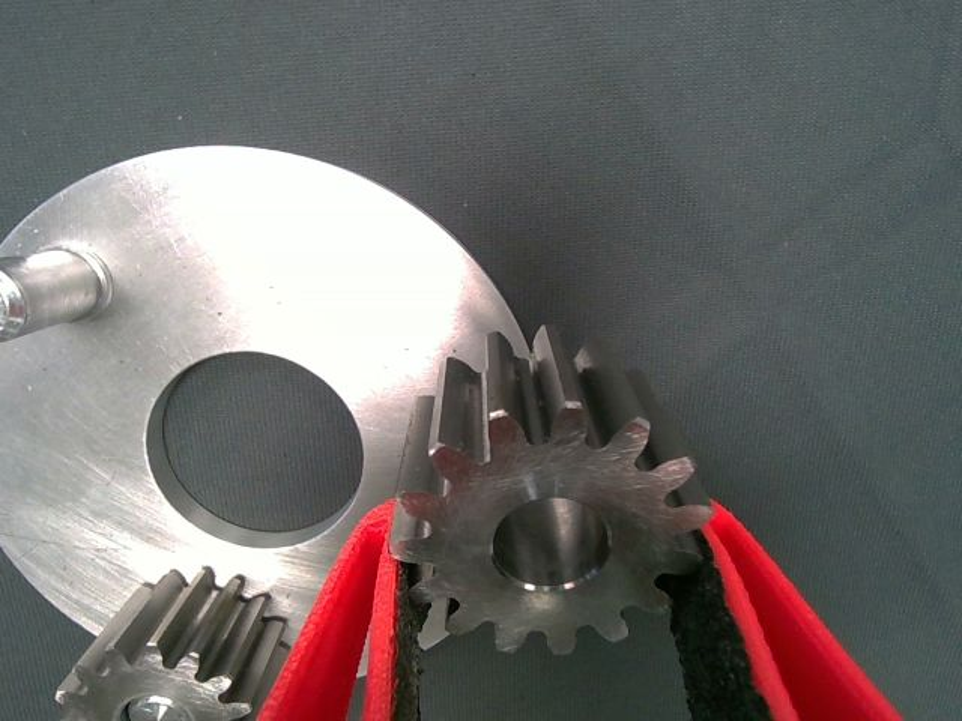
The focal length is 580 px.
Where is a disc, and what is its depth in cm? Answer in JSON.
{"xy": [226, 271], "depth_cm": 12.1}
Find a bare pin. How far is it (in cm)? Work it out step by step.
Position in the image: (53, 286)
Opposite edges: (44, 250), (58, 324)
Span in the image = √((58 − 44)² + (324 − 250)²) = 75 px
Physical span ≈ 1.4 cm
Depth = focal length × physical span / span in the image = 580 × 1.4 / 75 = 10.8 cm
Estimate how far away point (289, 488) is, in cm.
14.4
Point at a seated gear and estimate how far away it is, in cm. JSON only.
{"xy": [173, 663], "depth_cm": 12.1}
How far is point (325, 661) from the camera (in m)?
0.065
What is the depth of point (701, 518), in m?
0.072
